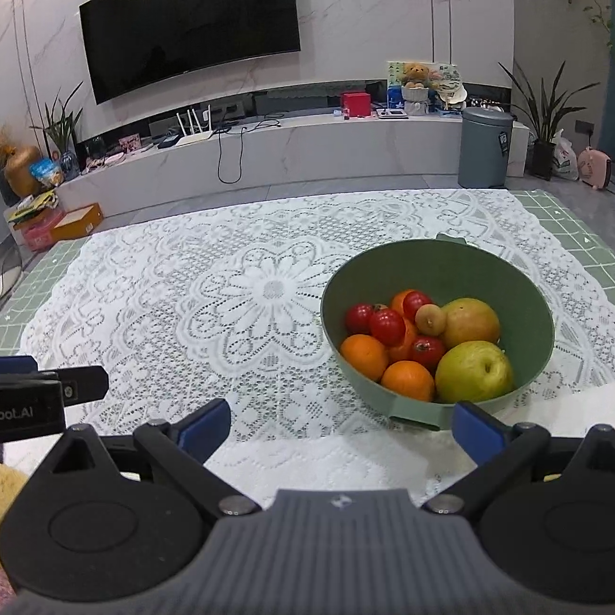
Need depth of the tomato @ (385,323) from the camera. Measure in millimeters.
About 300 millimeters from the camera.
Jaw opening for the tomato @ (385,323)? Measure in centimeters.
Somewhere near 3.3 centimeters.
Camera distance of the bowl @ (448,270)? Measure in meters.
Depth: 0.357 meters.
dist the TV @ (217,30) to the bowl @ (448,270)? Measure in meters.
Just about 1.818 meters.
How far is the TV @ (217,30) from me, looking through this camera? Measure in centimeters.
The depth is 126.1 centimeters.
